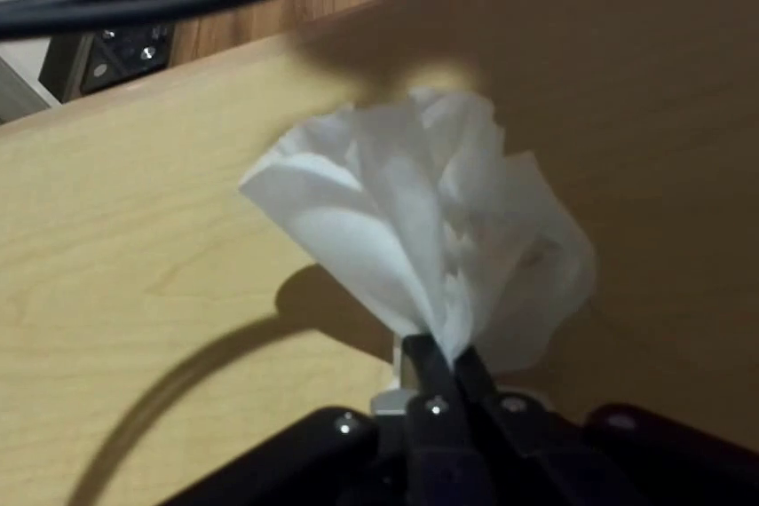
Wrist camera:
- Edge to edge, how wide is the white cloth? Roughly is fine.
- About 5 cm
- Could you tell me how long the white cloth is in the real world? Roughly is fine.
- About 8 cm
